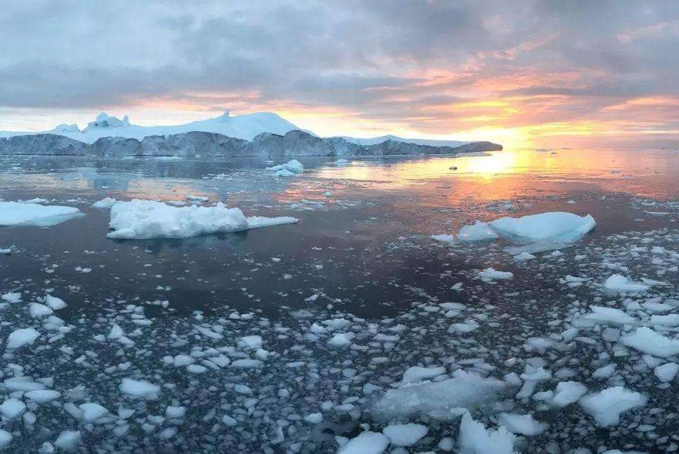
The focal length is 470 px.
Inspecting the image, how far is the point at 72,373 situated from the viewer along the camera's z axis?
3434mm

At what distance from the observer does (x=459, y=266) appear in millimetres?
6375

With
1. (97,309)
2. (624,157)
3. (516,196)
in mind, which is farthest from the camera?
(624,157)

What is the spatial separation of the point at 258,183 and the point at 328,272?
13.8m

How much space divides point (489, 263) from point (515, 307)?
5.97 ft

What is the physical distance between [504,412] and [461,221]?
722 centimetres

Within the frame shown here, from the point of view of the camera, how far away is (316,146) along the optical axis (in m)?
57.6

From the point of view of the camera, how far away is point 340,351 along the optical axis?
12.6 feet

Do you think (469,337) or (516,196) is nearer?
(469,337)

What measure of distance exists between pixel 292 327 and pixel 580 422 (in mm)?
2411

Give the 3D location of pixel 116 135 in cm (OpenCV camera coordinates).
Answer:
(-2487, -1019, 5250)

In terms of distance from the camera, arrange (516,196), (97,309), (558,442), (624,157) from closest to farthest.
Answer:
(558,442)
(97,309)
(516,196)
(624,157)

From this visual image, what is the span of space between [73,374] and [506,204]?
38.4 feet

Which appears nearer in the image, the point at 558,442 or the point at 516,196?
the point at 558,442

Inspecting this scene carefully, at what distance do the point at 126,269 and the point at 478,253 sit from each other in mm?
4974

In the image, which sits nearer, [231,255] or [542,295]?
[542,295]

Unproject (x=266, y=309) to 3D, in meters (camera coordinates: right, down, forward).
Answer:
(-0.74, 0.84, 4.77)

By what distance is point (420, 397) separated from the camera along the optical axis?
10.4ft

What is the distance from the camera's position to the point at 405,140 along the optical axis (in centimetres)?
7056

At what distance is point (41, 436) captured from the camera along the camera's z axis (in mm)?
2742

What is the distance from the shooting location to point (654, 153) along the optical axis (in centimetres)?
7050

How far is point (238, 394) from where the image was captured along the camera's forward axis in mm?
3199

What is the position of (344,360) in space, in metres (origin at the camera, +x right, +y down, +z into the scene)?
(0.04, 1.05, 3.70)
